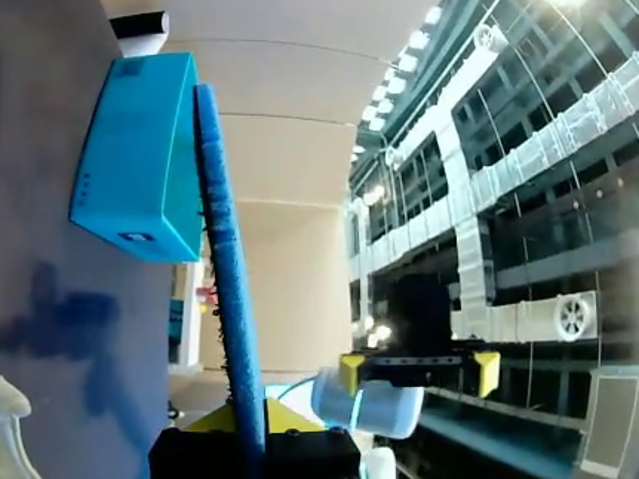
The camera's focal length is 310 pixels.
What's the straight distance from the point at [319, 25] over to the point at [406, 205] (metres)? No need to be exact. Approximately 5.32m.
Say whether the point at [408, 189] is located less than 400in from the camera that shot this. Yes.
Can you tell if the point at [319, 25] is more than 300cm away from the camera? No.
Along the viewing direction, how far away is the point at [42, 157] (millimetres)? Approximately 247mm.
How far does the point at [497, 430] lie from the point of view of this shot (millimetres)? Approximately 3757mm.
